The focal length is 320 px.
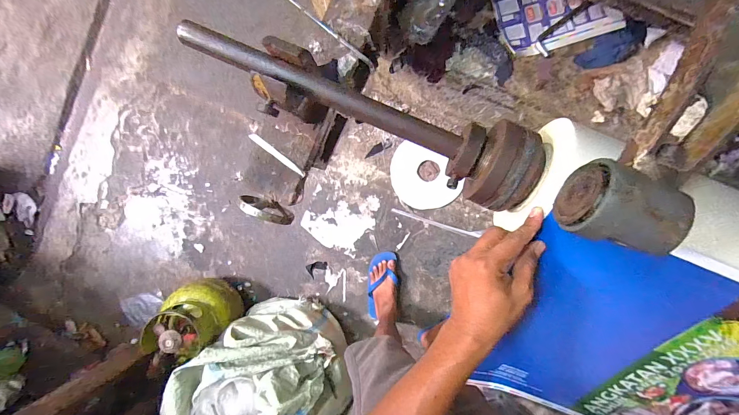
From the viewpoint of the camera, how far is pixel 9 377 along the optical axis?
1049 millimetres

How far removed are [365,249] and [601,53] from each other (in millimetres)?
882

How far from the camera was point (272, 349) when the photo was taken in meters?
0.970

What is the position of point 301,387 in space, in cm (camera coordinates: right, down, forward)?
(-20.5, 54.1, 95.8)

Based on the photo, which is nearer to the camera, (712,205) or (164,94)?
(712,205)

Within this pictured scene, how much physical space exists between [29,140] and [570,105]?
1.787 m

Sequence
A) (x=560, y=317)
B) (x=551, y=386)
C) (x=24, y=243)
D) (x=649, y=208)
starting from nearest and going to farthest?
(x=649, y=208), (x=560, y=317), (x=551, y=386), (x=24, y=243)

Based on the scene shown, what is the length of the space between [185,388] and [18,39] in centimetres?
144.8

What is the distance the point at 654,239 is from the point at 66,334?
5.635ft

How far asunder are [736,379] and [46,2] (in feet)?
6.869

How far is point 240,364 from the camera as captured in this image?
0.940 m

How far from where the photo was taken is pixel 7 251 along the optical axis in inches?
49.71

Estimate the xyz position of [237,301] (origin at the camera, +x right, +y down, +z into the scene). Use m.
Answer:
(-0.487, 0.348, 1.176)

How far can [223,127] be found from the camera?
116.7cm

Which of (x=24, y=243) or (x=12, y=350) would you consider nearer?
(x=12, y=350)

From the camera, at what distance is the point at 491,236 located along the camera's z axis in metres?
0.354

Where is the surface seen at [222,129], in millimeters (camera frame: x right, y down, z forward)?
(-537, -286, 1166)

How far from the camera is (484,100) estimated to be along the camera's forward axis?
815 millimetres

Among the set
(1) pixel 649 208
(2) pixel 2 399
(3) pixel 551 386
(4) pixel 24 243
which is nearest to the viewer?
(1) pixel 649 208

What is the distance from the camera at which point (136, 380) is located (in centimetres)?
102.5

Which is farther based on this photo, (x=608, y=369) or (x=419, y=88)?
(x=419, y=88)

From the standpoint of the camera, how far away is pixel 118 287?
1241 mm

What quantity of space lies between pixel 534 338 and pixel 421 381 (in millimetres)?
219
